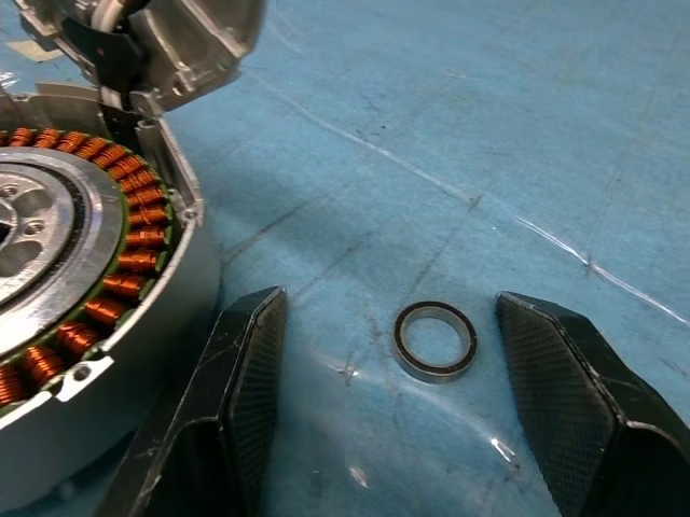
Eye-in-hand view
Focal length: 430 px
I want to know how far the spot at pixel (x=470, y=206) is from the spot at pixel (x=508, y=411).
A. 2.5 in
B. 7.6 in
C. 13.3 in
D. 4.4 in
A
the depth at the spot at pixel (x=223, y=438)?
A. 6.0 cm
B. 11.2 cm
A
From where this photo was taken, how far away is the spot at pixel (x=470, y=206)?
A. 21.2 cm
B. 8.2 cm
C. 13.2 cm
C
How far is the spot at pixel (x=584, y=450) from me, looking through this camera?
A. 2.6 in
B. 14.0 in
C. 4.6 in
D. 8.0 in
A
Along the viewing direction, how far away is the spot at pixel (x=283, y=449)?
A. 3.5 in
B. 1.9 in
A
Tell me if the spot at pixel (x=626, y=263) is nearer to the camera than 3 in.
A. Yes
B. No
B
